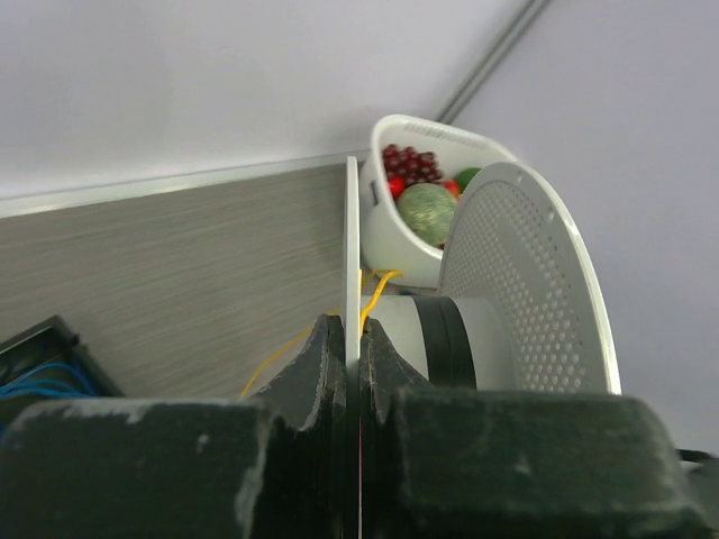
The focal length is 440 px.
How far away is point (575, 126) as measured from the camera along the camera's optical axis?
29.97 inches

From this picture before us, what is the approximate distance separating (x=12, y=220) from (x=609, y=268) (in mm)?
910

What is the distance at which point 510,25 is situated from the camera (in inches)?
30.63

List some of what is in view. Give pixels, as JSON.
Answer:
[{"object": "cable", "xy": [379, 290]}]

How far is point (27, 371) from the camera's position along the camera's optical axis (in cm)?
46.5

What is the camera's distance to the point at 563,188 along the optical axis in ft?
2.652

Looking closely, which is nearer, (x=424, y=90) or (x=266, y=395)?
(x=266, y=395)

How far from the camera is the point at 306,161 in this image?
82.0cm

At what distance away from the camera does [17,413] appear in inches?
17.54

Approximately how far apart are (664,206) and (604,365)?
0.731 metres

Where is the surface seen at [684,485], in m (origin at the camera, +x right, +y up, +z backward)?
(0.023, -0.015, -0.031)

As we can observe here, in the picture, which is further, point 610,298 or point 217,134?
point 610,298

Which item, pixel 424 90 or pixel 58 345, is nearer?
pixel 58 345

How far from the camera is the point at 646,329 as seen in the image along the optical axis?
0.765 meters

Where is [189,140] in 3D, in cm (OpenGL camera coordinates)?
(-24.9, 19.0, -63.8)

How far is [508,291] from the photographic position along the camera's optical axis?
161mm

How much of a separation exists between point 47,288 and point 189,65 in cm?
31.5

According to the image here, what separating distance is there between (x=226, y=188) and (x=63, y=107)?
0.815ft
